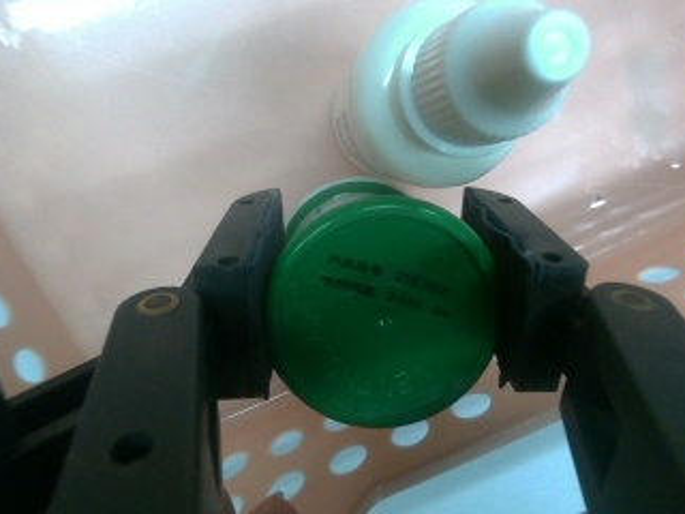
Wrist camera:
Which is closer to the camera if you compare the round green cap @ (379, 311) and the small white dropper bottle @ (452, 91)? small white dropper bottle
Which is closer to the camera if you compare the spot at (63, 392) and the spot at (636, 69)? spot at (63, 392)
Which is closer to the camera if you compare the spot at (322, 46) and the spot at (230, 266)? spot at (230, 266)
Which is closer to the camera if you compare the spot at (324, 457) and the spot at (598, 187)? spot at (324, 457)
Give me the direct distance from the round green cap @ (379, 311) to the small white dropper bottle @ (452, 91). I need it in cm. 3.6
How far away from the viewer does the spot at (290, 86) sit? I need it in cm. 12.1
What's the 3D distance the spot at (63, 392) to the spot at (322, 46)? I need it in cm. 9.8
